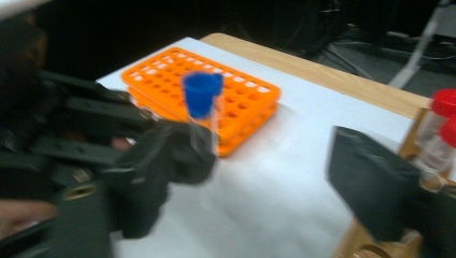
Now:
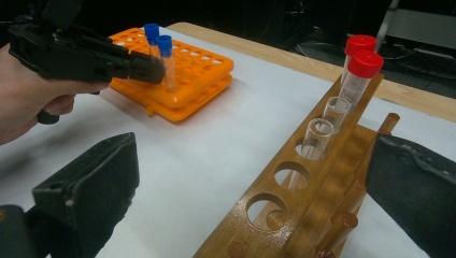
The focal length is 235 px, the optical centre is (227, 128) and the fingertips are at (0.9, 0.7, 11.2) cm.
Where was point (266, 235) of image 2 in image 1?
out of view
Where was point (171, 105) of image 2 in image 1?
[220, 142]
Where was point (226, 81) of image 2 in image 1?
[272, 109]
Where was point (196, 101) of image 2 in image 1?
[242, 133]
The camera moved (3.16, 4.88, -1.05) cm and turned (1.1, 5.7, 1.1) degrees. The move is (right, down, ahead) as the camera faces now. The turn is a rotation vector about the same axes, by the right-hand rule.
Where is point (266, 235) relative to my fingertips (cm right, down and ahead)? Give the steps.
In image 1: out of view, so can't triangulate
Depth by eye ≈ 12.2 cm
Right of the camera = (x - centre x) * depth / focal length = (266 - 227) * 12.2 / 235 = 2.0 cm
Down from the camera = (y - centre y) * depth / focal length = (235 - 128) * 12.2 / 235 = 5.6 cm
Offset = (right, down, depth) - fingertips = (2.0, 5.6, 12.2) - (0.9, 0.7, 11.2) = (1.1, 4.9, 1.0) cm
Between the fingers? no
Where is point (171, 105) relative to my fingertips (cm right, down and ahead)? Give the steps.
In image 1: (220, 142)
Lens distortion: small
With the camera's turn undone = (220, 142) rotated by (-1.1, -5.7, -1.1) degrees = (197, 147)
Parallax in y = 147 - 105 = 42 px
Pixels from centre = 147 - 128 = 19 px
Depth = (focal length * move down - pixels from centre * move ahead) / parallax = (235 * 4.88 - 19 * (-1.05)) / 42 = (1146.8 - (-19.95)) / 42 = 1166.75 / 42 = 27.8 cm
Right of the camera = (x - centre x) * depth / focal length = (171 - 227) * 27.8 / 235 = -6.6 cm
Down from the camera = (y - centre y) * depth / focal length = (105 - 128) * 27.8 / 235 = -2.7 cm
Offset = (right, down, depth) - fingertips = (-6.6, -2.7, 27.8) - (0.9, 0.7, 11.2) = (-7.5, -3.4, 16.6) cm
Between the fingers? no
